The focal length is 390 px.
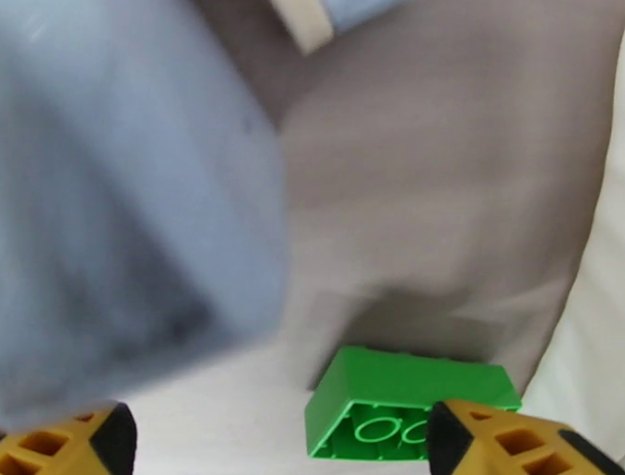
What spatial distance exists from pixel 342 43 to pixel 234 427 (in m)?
0.12

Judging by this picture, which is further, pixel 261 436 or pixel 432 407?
pixel 261 436

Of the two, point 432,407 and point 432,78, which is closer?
point 432,78

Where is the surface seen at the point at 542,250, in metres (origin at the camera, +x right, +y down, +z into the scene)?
(0.063, 0.004, 0.092)

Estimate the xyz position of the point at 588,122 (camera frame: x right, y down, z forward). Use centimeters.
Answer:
(7.0, -2.8, 7.3)

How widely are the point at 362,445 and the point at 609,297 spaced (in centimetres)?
8.7

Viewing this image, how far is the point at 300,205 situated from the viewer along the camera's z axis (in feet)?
0.26

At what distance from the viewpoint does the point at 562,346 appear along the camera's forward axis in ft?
0.34

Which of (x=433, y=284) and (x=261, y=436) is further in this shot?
(x=261, y=436)

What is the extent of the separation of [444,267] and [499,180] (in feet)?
0.08

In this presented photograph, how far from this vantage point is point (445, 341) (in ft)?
0.35

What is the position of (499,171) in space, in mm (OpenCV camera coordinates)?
(42, -15, 79)

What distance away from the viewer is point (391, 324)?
10.0cm

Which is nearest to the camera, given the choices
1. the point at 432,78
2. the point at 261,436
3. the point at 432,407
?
the point at 432,78

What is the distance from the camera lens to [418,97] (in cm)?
7.0

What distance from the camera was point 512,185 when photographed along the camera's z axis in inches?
3.20

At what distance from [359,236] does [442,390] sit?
53 millimetres

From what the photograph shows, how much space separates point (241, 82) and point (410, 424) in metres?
0.10

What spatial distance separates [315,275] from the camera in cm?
9.0

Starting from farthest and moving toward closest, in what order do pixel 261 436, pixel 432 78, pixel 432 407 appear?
pixel 261 436 → pixel 432 407 → pixel 432 78

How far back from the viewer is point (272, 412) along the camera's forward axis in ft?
0.39

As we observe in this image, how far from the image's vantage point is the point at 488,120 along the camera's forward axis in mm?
73

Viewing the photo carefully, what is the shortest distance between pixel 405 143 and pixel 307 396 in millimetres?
81
